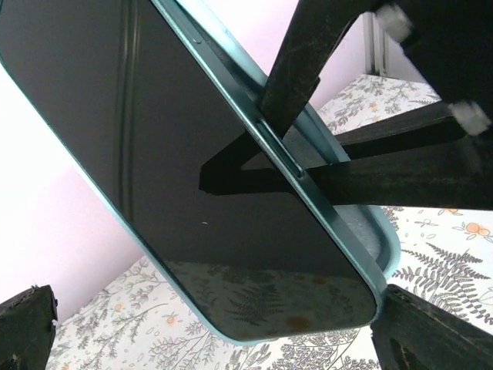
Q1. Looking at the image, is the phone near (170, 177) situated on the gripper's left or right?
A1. left

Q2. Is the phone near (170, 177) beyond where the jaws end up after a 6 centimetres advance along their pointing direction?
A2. no

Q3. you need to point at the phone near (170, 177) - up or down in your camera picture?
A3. up

